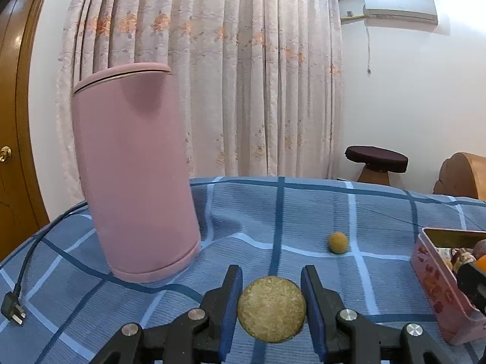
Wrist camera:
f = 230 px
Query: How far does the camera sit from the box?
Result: 174 millimetres
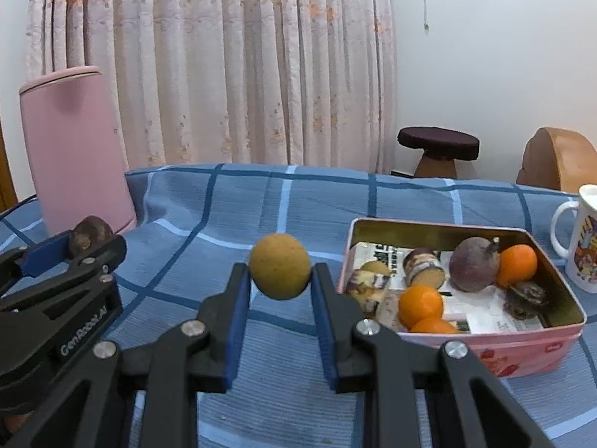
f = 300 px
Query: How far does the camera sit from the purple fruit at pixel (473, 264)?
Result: 209 millimetres
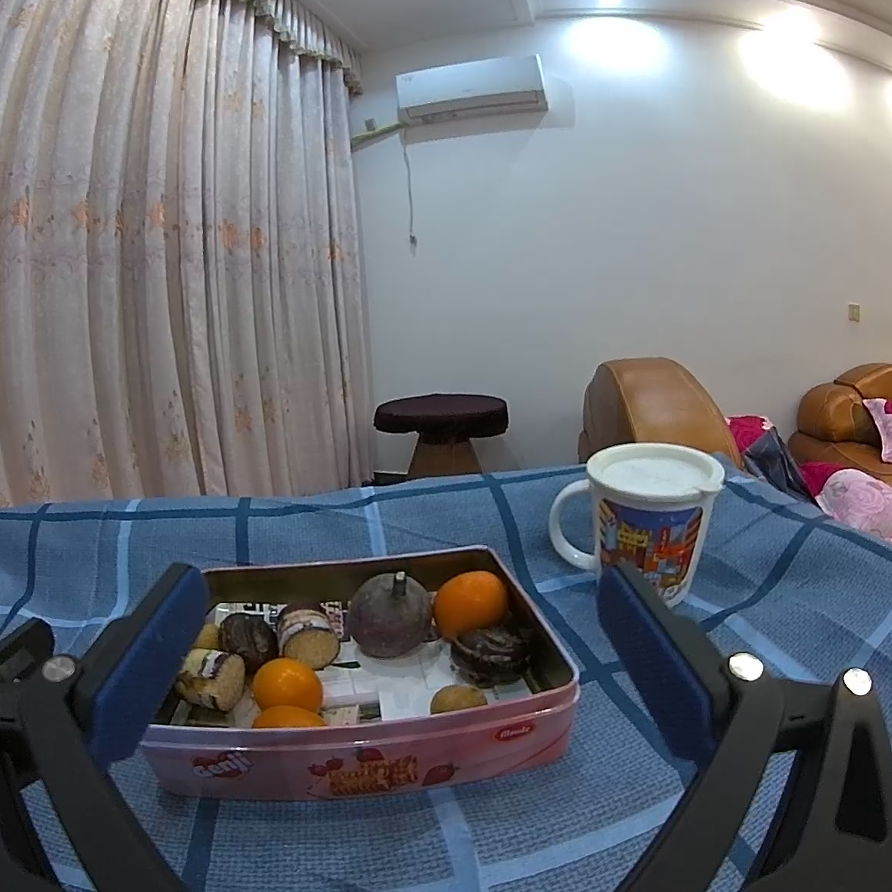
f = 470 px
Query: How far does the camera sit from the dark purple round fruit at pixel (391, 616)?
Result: 250 millimetres
